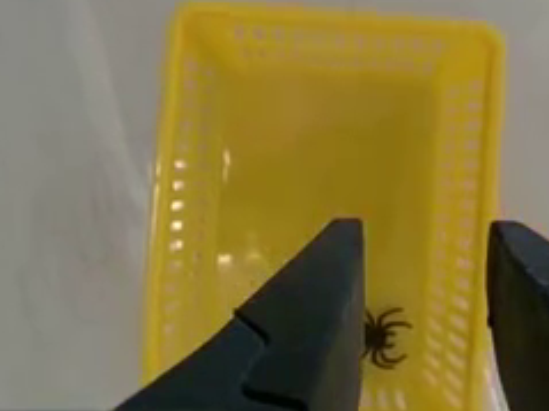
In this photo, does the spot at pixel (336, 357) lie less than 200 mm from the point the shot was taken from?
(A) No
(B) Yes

(B) Yes

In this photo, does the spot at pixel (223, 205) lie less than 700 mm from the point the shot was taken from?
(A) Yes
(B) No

(A) Yes

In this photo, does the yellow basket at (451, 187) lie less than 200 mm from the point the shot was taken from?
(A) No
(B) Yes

(A) No

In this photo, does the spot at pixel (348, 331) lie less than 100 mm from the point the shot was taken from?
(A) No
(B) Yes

(B) Yes

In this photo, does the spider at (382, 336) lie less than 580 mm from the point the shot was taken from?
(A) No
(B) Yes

(B) Yes

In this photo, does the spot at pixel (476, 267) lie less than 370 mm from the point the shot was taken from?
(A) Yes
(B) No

(A) Yes

